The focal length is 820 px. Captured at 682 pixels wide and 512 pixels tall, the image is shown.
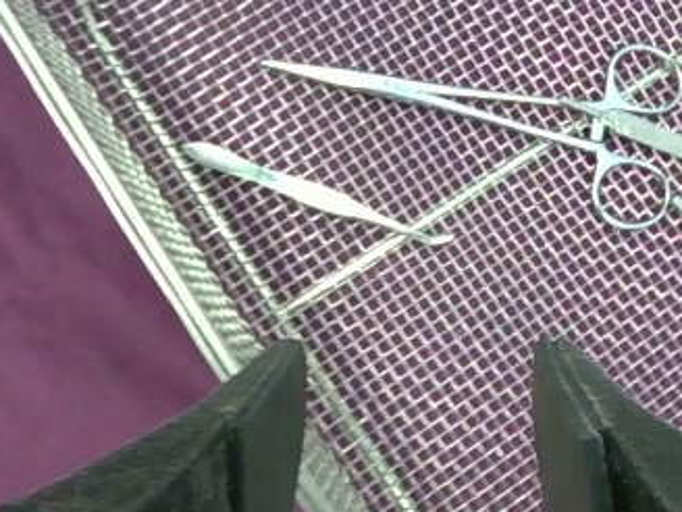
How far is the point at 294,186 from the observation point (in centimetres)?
29.8

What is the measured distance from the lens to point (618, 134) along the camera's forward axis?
0.300m

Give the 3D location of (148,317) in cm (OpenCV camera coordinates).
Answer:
(-6.6, 2.1, 29.9)

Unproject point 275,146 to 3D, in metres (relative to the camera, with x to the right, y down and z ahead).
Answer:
(-0.023, -0.040, 0.305)

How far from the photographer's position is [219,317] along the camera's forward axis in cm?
26.2

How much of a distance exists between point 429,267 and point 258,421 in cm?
20.2

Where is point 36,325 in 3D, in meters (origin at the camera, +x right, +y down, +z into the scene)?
(-0.104, 0.024, 0.300)

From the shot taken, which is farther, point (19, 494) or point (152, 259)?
point (19, 494)

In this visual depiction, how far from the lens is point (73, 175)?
306mm

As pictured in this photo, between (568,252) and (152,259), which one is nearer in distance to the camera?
(152,259)

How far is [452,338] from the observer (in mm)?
299

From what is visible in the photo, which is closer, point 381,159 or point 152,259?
point 152,259

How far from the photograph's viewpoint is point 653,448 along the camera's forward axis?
89mm

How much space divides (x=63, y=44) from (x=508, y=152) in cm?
16.5

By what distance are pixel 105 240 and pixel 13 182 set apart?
3.8 centimetres

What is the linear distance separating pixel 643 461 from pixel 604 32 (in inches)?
10.21

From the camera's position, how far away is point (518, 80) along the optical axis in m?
0.312

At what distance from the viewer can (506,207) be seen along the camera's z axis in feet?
0.995

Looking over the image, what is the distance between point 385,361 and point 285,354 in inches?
6.49

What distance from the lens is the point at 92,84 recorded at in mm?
308

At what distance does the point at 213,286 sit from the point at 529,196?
12.0 centimetres
